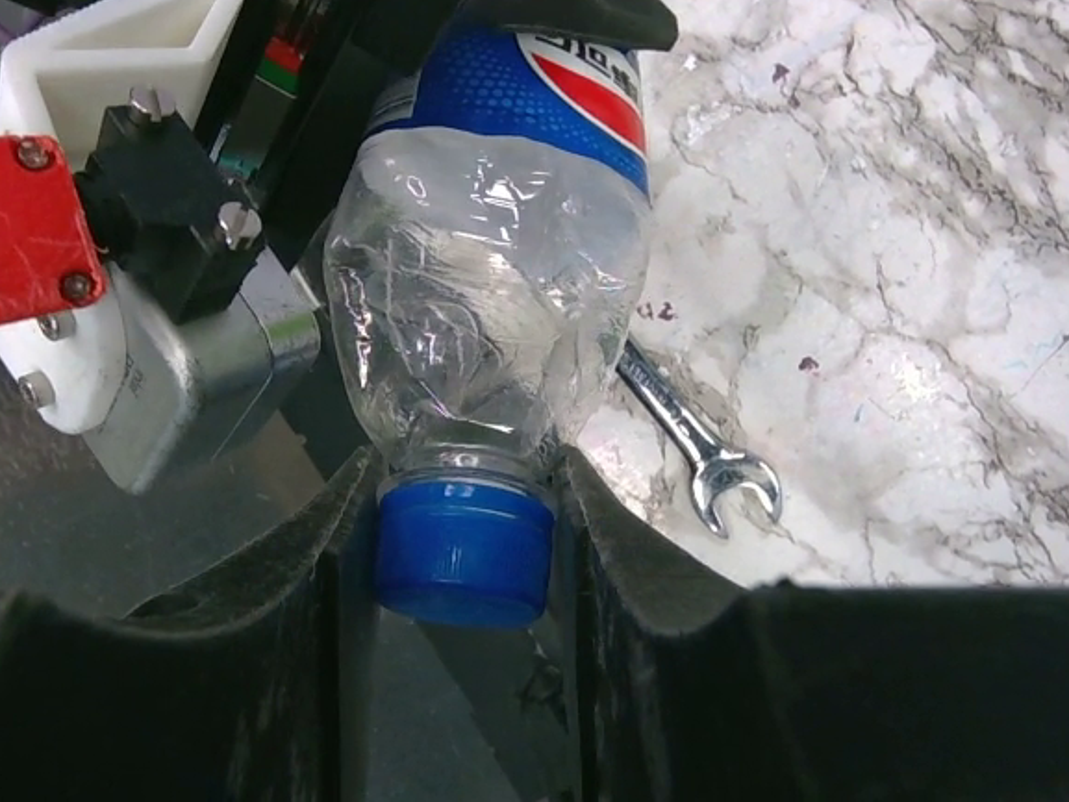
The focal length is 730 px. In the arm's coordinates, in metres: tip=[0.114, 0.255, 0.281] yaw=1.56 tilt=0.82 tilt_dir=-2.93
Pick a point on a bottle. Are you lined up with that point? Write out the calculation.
Bottle: pixel (488, 241)
Spot straight below the gripper: (612, 360)
Offset right in the image ≈ 0.006 m, after correcting for the viewing angle (in raw pixels, the point is left of the landing spot)
Offset up in the image ≈ 0.043 m
Image right, in the arm's axes = (cos(yaw), sin(yaw)) = (cos(1.56), sin(1.56)) = (0.011, 1.000)
Image up, in the arm's axes = (-sin(yaw), cos(yaw)) = (-1.000, 0.011)
Move = offset right × image right + offset up × image up = 0.006 × (0.011, 1.000) + 0.043 × (-1.000, 0.011) = (-0.043, 0.006) m
Target = tip + move = (0.114, 0.255) + (-0.043, 0.006) = (0.071, 0.261) m
Distance to move = √((-0.043)² + 0.006²) = 0.043 m
Lined up (within 0.02 m)? 0.043 ≥ 0.02, so no
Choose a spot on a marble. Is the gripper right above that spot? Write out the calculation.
Marble: pixel (869, 297)
Spot straight below the gripper: (612, 360)
Offset right in the image ≈ 0.134 m
Offset up in the image ≈ 0.033 m
Image right, in the arm's axes = (cos(yaw), sin(yaw)) = (cos(1.56), sin(1.56)) = (0.011, 1.000)
Image up, in the arm's axes = (-sin(yaw), cos(yaw)) = (-1.000, 0.011)
Move = offset right × image right + offset up × image up = 0.134 × (0.011, 1.000) + 0.033 × (-1.000, 0.011) = (-0.032, 0.134) m
Target = tip + move = (0.114, 0.255) + (-0.032, 0.134) = (0.082, 0.389) m
Distance to move = √((-0.032)² + 0.134²) = 0.138 m
Lined up (within 0.02 m)? 0.138 ≥ 0.02, so no
